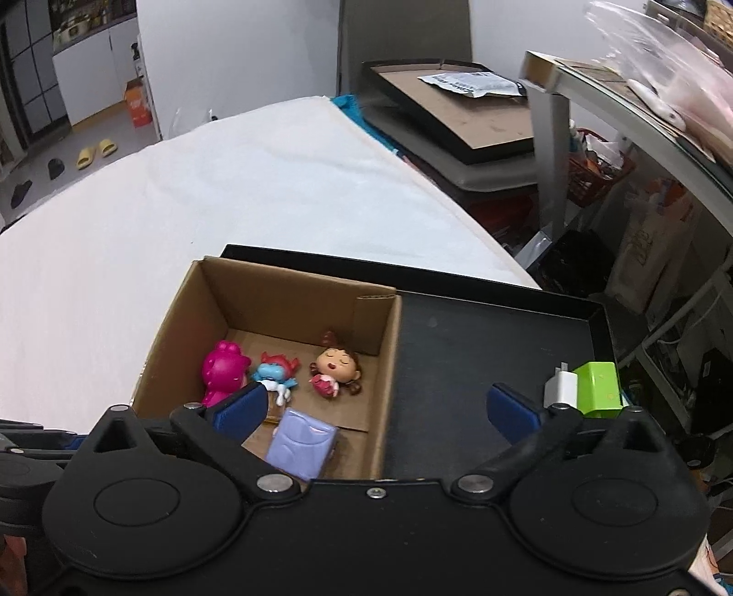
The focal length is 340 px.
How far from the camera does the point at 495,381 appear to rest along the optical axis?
294 mm

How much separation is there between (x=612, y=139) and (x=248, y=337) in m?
0.80

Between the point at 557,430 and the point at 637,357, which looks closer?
the point at 557,430

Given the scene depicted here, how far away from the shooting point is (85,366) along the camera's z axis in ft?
0.86

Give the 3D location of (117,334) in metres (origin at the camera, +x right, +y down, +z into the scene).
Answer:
(-0.279, 0.035, 0.289)

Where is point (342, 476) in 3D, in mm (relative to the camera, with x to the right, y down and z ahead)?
(-26, 132, 236)

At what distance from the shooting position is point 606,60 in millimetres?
342

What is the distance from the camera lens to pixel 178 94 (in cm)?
109.8

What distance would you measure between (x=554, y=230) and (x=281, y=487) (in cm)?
69.5

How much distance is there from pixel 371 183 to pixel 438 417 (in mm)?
320

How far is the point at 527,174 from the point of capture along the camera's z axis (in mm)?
569

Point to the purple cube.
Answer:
[300,442]

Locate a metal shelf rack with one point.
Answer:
[658,138]

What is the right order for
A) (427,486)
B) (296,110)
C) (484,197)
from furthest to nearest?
(296,110) > (484,197) > (427,486)

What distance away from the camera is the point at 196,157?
487 millimetres

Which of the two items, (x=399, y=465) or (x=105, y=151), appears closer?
(x=399, y=465)

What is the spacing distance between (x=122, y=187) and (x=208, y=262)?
1.360 ft

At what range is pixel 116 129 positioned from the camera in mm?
1480

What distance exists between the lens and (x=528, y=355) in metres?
0.31

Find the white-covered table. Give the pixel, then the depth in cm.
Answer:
(275, 192), 43.2 cm
